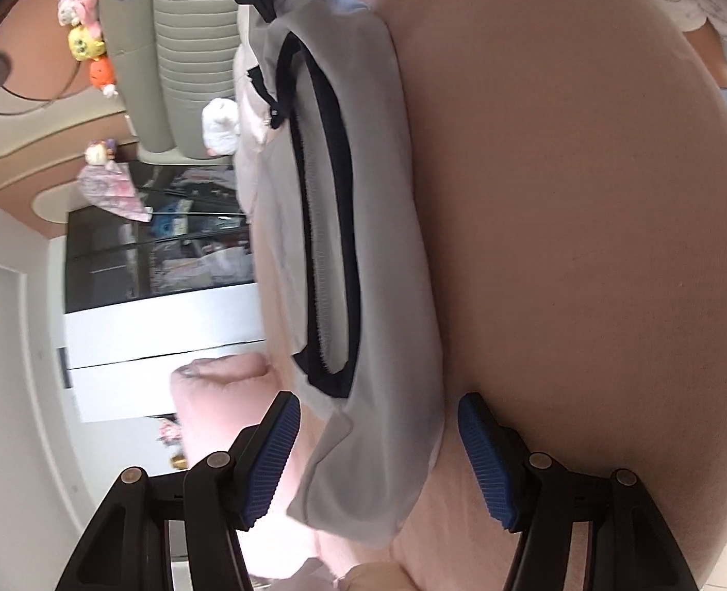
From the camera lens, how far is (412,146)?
0.13m

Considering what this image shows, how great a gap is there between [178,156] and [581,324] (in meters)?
1.74

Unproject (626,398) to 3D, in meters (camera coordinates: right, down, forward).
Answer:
(0.066, 0.025, 0.056)

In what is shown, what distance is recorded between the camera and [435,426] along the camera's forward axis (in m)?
0.12

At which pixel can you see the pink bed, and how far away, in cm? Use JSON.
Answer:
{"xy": [588, 249], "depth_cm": 6.3}

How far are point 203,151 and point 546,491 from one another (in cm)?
160.5

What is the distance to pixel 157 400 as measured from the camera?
6.953ft

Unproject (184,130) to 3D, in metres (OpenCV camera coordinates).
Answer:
(-0.780, -0.721, 1.079)

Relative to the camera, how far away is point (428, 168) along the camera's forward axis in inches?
4.73

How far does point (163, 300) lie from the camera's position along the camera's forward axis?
195.8 cm

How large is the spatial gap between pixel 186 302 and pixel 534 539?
7.818 feet

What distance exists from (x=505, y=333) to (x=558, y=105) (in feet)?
0.24

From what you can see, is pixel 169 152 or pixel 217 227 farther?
pixel 217 227

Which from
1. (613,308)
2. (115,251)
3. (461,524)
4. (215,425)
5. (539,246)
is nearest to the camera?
(613,308)

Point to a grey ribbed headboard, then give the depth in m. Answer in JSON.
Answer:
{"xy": [192, 80], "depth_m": 0.788}

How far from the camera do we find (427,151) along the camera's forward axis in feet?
0.39

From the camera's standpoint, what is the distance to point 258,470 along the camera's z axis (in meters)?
0.08

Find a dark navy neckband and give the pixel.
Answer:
(347, 218)

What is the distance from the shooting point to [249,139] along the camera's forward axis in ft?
2.53
